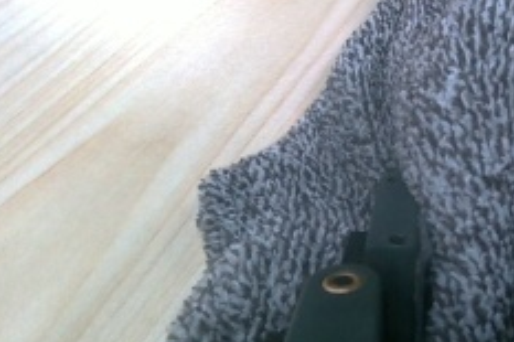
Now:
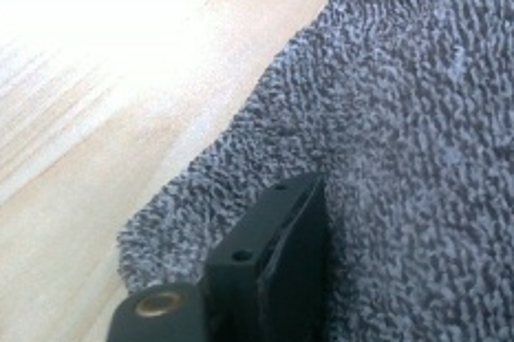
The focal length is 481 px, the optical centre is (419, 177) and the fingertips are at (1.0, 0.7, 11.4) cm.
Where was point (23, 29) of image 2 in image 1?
[25, 24]
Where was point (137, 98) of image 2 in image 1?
[135, 105]
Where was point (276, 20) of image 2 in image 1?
[278, 33]
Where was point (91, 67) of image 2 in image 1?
[93, 68]
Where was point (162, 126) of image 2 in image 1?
[157, 137]
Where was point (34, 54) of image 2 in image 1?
[36, 51]
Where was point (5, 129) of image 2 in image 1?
[5, 128]
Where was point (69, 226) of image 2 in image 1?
[62, 234]
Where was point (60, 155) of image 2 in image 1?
[57, 160]
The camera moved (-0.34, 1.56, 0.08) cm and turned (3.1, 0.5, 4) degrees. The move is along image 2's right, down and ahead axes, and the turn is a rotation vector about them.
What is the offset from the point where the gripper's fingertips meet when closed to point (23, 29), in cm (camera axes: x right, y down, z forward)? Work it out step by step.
In image 1: (25, 24)
Lens distortion: small
With the camera's turn undone = (25, 24) rotated by (-3.1, -0.5, -4) degrees = (15, 79)
Disparity in y = 79 − 29 = 50 px
Pixels from centre = 79 − 177 = -98 px
Depth = (focal length × move down − pixels from centre × move ahead) ÷ disparity = (481 × 1.56 − (-98) × 0.08) ÷ 50 = (750.36 − (-7.84)) ÷ 50 = 758.2 ÷ 50 = 15.2 cm
Right of the camera ≈ -12.7 cm
Down from the camera ≈ -4.7 cm
Offset = (right, down, depth) − fingertips = (-12.7, -4.7, 15.2) − (1.0, 0.7, 11.4) = (-13.7, -5.4, 3.8) cm
Between the fingers? no
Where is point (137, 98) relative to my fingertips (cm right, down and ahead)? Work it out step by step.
In image 1: (135, 105)
Lens distortion: small
With the camera's turn undone = (135, 105) rotated by (-3.1, -0.5, -4) degrees = (127, 151)
Disparity in y = 151 − 98 = 53 px
Pixels from centre = 151 − 177 = -26 px
Depth = (focal length × move down − pixels from centre × move ahead) ÷ disparity = (481 × 1.56 − (-26) × 0.08) ÷ 53 = (750.36 − (-2.08)) ÷ 53 = 752.44 ÷ 53 = 14.2 cm
Right of the camera = (x − centre x) × depth ÷ focal length = (137 − 419) × 14.2 ÷ 481 = -8.3 cm
Down from the camera = (y − centre y) × depth ÷ focal length = (98 − 177) × 14.2 ÷ 481 = -2.3 cm
Offset = (right, down, depth) − fingertips = (-8.3, -2.3, 14.2) − (1.0, 0.7, 11.4) = (-9.3, -3.0, 2.8) cm
Between the fingers? no
